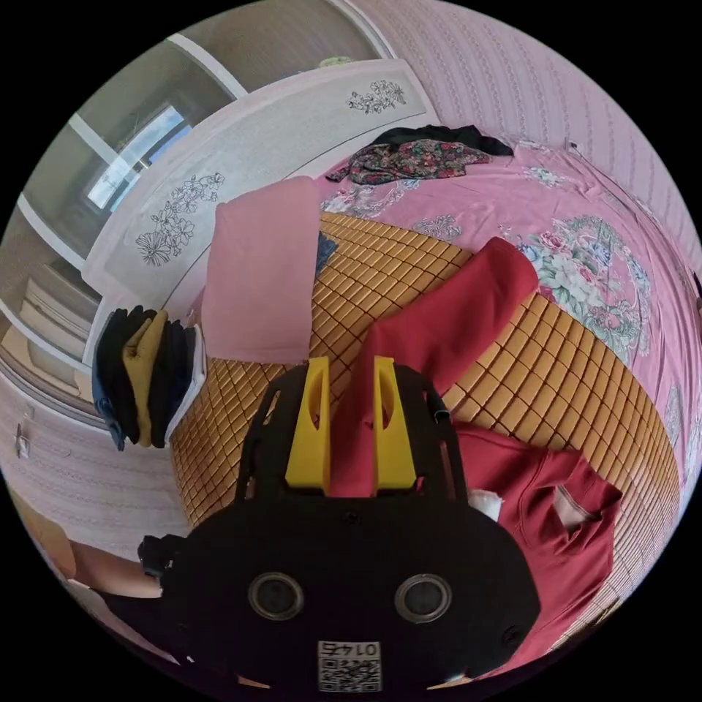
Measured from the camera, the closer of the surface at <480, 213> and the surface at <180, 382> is the surface at <480, 213>.
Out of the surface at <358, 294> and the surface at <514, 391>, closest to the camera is the surface at <514, 391>.
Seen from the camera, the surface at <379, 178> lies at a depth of 53.0 centimetres.
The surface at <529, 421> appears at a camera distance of 19.1 centimetres.
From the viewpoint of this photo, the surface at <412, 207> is 42.7 centimetres away.
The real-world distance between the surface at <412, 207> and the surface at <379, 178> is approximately 24.8 centimetres.
